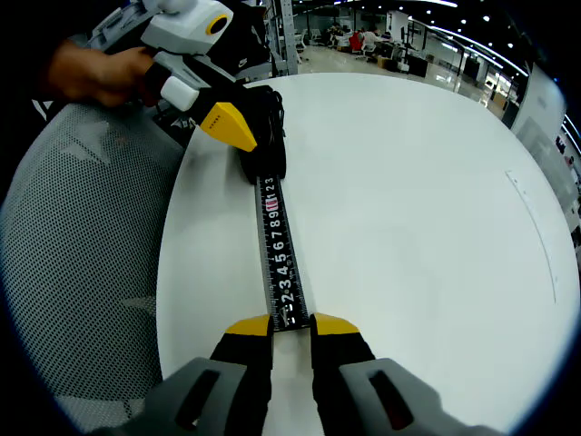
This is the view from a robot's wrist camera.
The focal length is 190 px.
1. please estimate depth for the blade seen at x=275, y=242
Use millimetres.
Roughly 140 millimetres.
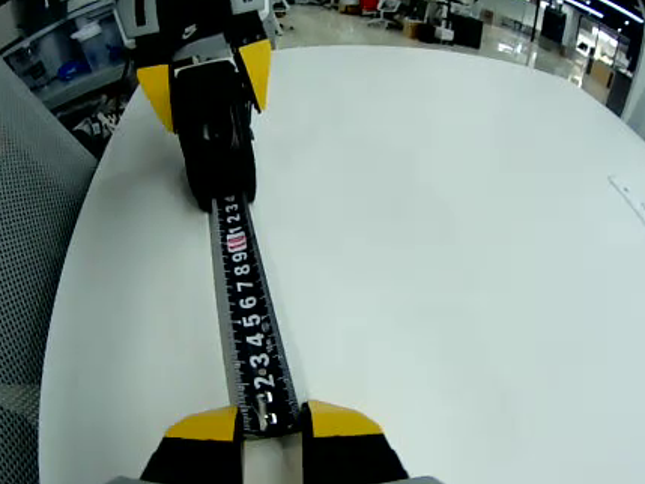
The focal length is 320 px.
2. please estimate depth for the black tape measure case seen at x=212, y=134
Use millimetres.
Roughly 173 millimetres.
